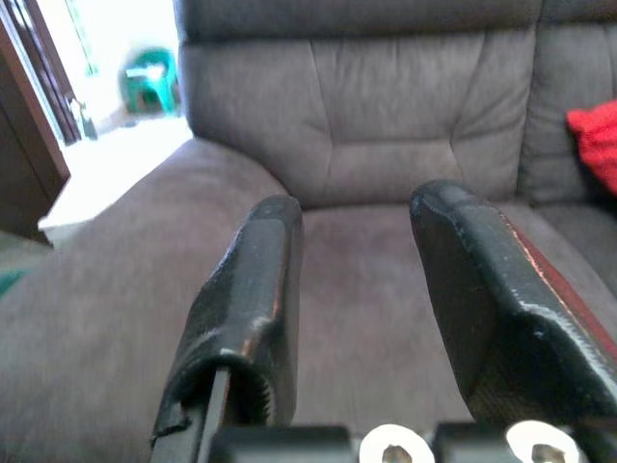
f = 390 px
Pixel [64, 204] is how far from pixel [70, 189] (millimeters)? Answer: Just about 94 mm.
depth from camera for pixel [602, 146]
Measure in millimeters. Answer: The camera is 682 mm from pixel [602, 146].
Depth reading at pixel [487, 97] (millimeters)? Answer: Pixel [487, 97] sits about 736 mm away.
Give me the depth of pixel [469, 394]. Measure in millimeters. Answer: The depth is 70 mm.
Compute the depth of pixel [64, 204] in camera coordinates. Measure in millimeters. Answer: Somewhere near 1079 mm.
